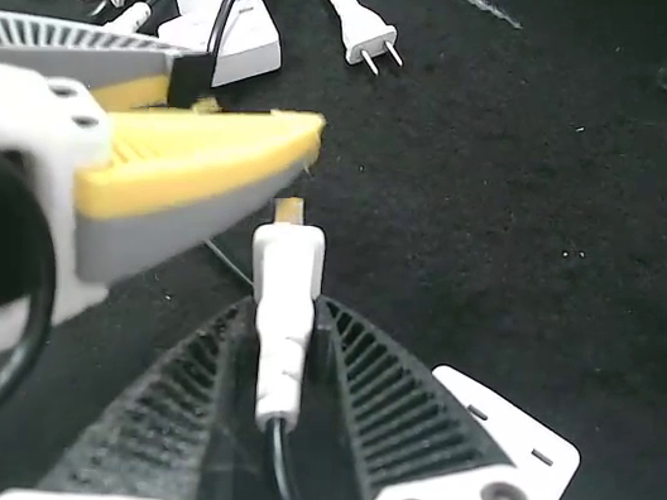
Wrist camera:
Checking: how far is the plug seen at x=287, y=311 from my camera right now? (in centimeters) 12.2cm.
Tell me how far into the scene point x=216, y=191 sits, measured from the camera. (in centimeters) 10.6cm.
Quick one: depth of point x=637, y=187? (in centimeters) 24.1cm.
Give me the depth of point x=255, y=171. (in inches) 4.4in.
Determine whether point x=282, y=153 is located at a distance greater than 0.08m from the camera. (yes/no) Yes.
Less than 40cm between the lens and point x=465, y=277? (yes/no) Yes.
